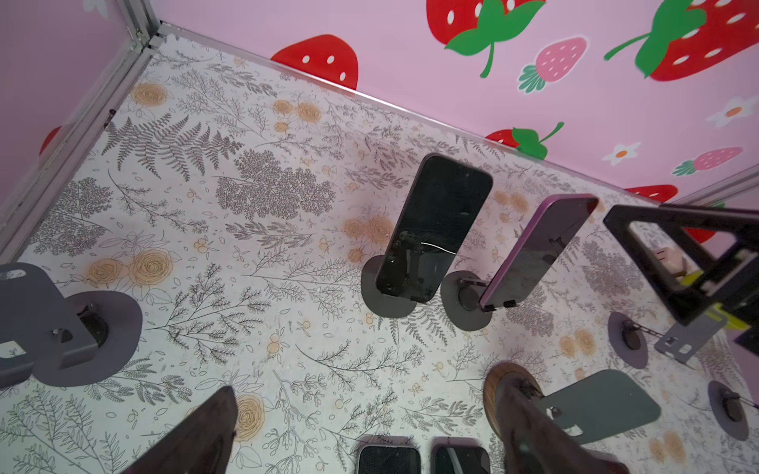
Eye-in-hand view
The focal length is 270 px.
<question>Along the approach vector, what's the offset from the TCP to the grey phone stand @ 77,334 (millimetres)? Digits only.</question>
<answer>97</answer>
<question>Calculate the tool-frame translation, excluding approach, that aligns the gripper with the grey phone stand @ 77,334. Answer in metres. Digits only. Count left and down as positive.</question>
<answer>(+0.223, +0.059)</answer>
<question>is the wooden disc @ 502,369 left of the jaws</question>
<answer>no</answer>
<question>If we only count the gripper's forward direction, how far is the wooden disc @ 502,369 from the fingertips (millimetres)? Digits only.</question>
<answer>189</answer>
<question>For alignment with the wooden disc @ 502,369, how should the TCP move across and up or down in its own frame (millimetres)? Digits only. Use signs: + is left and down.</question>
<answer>(-184, +210)</answer>
